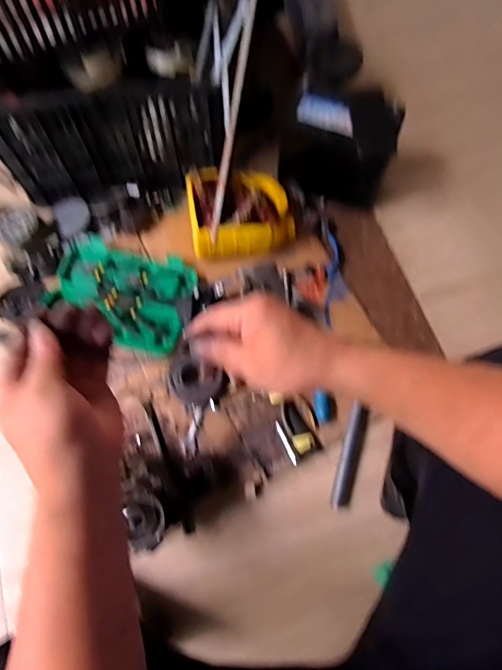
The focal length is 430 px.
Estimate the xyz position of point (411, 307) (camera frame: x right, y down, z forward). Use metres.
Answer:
(0.359, -0.061, 0.950)

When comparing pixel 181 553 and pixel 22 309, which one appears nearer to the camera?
pixel 181 553

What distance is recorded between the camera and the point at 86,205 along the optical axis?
39.50 inches

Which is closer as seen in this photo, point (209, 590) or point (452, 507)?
point (452, 507)

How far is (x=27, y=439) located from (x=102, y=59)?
2.843 feet

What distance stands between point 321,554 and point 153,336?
0.534 meters

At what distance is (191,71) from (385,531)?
3.336 feet

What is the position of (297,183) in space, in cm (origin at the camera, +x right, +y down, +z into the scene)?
(11.2, -36.2, 103.0)

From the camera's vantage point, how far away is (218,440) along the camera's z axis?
2.726ft

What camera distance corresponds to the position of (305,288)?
0.946 metres

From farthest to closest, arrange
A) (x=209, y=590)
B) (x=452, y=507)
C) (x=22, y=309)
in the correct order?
(x=22, y=309), (x=209, y=590), (x=452, y=507)

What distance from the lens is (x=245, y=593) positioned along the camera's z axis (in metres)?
0.761

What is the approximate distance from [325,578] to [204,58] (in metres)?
1.045

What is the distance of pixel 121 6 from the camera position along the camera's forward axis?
797 millimetres

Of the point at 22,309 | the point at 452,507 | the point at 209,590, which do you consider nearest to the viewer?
the point at 452,507

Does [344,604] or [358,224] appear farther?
[358,224]

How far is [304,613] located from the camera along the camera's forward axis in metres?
0.755

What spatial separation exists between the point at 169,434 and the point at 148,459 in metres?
0.063

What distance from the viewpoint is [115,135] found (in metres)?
0.910

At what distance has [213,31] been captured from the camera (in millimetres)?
845

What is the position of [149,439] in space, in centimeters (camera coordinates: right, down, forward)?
(-20.4, 21.0, 85.0)

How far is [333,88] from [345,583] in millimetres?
1060

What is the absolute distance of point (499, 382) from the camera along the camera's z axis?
1.009 feet
